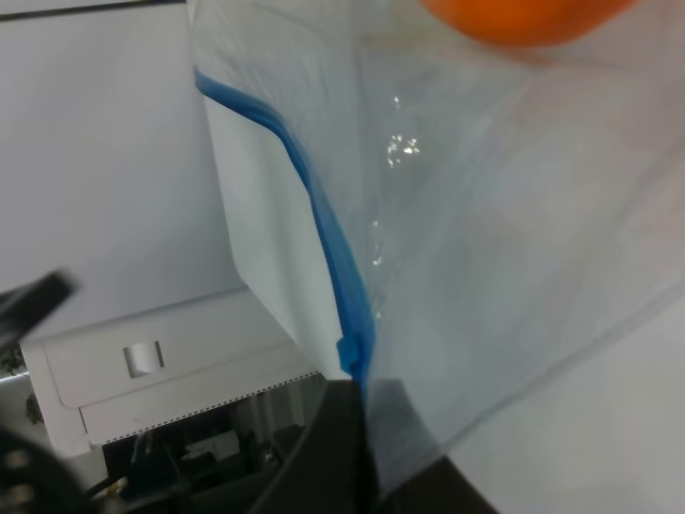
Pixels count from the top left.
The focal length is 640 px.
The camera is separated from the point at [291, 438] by 580 mm.
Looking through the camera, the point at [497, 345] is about 312 mm away.
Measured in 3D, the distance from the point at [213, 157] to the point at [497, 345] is 532 mm.
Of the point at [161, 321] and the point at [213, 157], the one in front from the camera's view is the point at [213, 157].
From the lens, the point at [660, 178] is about 214 mm away.
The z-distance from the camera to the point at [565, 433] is 288 mm.
